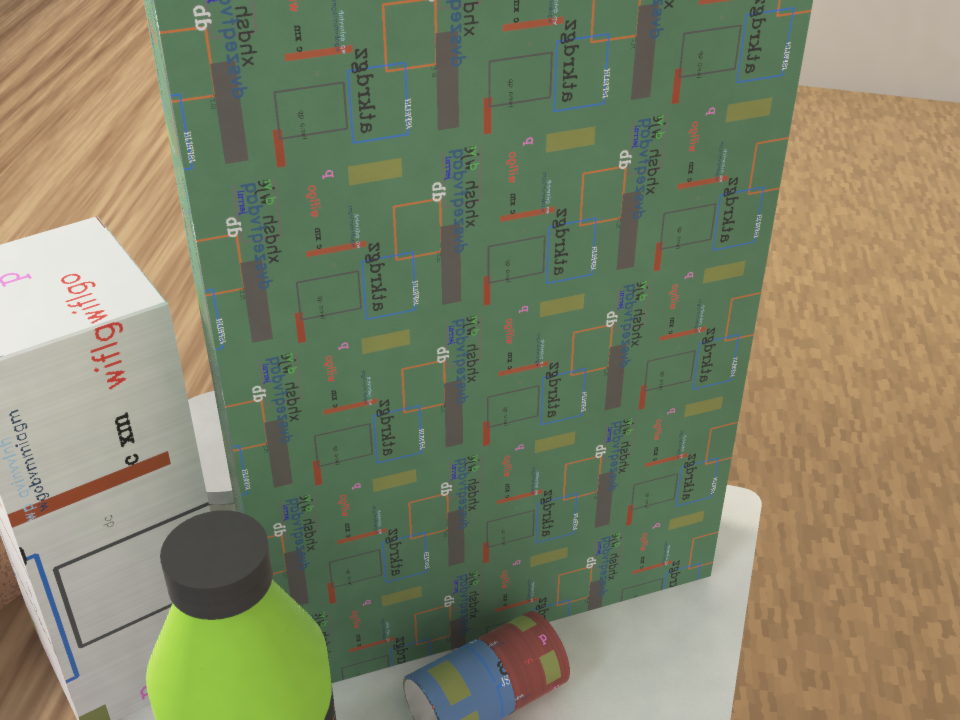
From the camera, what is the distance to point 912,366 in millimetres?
2017

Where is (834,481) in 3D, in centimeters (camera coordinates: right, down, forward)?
(54.8, 18.8, 178.7)

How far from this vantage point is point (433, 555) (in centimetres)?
46.7

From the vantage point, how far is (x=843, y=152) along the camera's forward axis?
2650mm

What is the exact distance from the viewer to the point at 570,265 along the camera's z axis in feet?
1.323

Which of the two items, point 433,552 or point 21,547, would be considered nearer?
point 21,547

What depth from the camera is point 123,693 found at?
18.58 inches

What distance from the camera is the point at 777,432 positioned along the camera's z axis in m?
1.878

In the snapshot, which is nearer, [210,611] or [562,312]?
[210,611]

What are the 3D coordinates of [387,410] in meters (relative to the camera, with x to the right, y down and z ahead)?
(-0.033, 0.018, 0.414)

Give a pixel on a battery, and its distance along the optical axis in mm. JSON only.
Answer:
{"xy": [490, 673], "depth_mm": 460}

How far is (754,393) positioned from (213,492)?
1539mm

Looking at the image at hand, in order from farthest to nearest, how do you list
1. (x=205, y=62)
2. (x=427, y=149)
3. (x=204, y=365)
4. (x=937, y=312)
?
(x=937, y=312) → (x=204, y=365) → (x=427, y=149) → (x=205, y=62)

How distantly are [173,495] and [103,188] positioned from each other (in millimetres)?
466

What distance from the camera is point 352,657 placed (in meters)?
0.487

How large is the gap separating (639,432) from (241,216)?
193 mm

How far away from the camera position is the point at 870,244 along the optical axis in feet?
7.659

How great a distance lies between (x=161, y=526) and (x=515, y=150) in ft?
0.647
